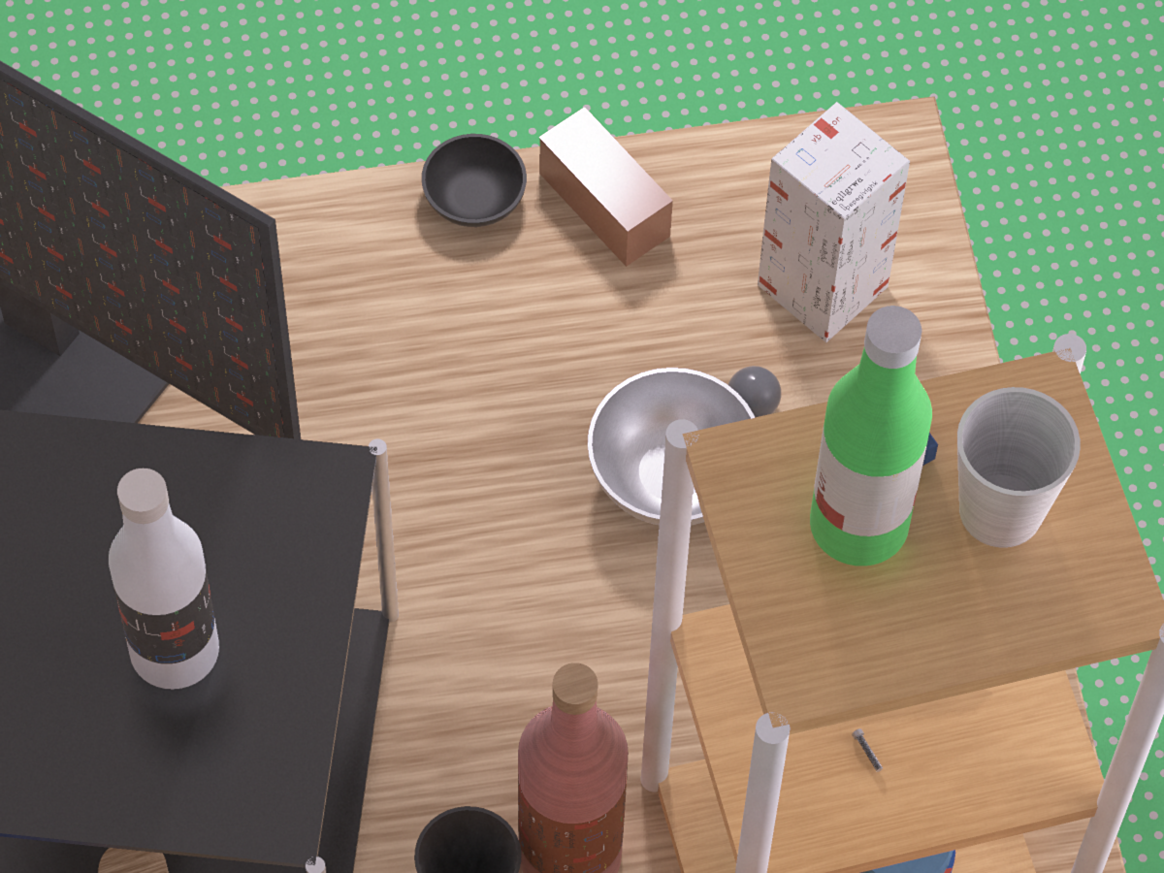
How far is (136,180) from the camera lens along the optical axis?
243.8cm

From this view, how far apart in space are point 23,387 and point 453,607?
385 millimetres

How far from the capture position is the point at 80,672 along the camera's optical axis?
239.5 cm

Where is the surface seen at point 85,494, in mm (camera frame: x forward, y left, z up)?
(2458, 341, -40)

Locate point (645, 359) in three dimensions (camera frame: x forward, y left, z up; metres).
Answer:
(2.826, -0.050, 0.061)

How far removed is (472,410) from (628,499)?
0.15 meters

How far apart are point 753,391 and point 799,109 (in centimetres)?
103.5

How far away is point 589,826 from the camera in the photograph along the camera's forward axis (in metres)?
2.49

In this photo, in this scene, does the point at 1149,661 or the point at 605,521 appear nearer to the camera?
the point at 1149,661

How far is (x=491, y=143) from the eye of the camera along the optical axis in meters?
2.89

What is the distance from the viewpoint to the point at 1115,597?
2.13 m

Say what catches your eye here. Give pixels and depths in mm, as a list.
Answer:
- bowl (473, 179): 2898 mm
- box (831, 221): 2689 mm

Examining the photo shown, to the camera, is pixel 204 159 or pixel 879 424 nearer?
pixel 879 424

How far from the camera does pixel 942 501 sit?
2.16 m

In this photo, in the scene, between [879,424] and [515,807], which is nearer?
[879,424]

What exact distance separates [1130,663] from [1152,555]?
0.397 ft

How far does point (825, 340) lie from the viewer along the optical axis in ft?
9.29

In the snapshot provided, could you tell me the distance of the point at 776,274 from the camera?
2.82 metres
